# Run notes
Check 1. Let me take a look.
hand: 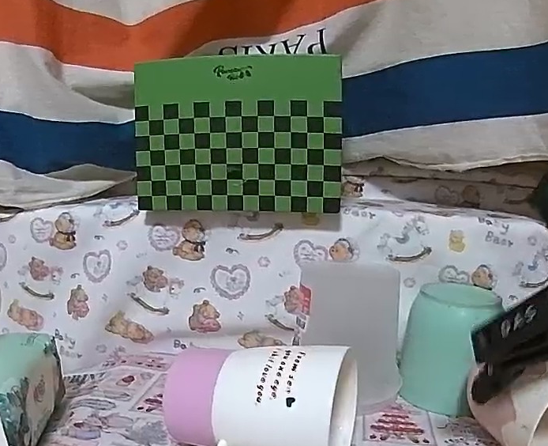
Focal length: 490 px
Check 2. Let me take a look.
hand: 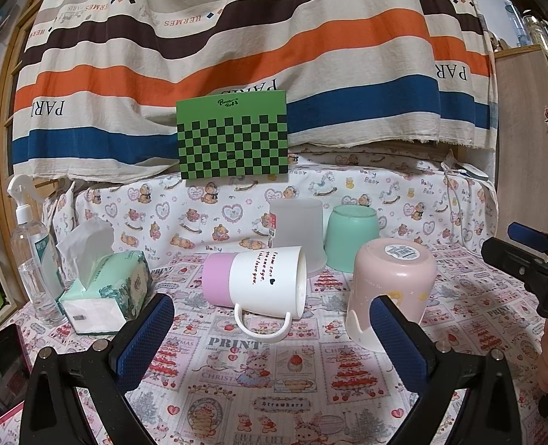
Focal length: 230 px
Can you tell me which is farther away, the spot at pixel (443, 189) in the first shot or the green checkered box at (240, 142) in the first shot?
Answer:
spot at pixel (443, 189) in the first shot
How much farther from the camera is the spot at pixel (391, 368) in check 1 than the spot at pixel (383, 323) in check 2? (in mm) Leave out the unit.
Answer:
285
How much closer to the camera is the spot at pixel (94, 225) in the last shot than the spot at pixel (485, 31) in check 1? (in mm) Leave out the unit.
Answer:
168
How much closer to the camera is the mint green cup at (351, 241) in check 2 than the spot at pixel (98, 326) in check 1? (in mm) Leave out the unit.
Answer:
117
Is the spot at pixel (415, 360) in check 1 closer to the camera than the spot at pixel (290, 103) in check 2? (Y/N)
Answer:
Y
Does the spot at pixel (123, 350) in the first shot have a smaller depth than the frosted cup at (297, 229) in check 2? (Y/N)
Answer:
N
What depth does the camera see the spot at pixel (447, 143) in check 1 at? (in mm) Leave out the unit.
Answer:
444
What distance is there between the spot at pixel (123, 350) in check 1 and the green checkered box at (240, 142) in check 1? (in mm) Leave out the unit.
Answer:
233
